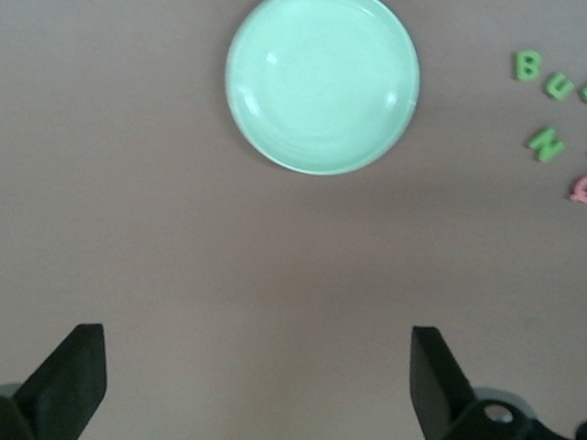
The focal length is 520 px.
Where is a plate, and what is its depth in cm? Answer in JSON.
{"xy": [322, 70], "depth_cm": 56.6}
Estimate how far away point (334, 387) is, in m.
0.65
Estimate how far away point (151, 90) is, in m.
0.56
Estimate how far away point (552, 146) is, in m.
0.60
